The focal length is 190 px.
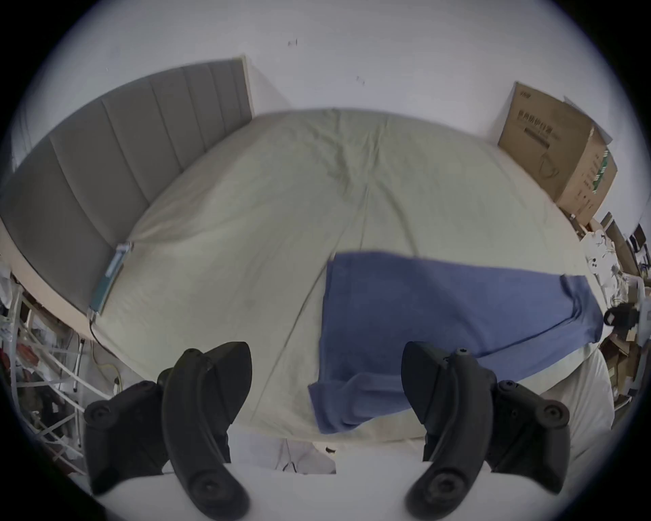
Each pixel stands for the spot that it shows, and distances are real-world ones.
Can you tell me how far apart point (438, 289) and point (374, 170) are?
0.893 feet

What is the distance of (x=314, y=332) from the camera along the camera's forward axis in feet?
0.612

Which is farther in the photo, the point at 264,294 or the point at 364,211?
the point at 364,211

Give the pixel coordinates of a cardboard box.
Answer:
(556, 155)

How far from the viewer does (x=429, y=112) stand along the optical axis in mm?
734

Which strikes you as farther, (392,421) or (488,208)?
(488,208)

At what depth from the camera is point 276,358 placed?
17.1 cm

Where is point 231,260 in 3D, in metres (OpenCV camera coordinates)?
(-0.127, -0.001, 0.239)

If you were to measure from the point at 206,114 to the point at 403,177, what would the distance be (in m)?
0.690

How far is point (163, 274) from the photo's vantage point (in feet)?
0.745

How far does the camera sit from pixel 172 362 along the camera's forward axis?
0.157 m

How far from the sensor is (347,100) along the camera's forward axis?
2.523 ft

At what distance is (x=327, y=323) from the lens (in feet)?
0.627

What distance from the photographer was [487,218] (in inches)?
11.35

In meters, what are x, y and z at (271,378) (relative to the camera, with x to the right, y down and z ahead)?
(-0.052, 0.113, 0.160)

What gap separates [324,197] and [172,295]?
278mm

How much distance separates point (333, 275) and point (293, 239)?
7.7 centimetres
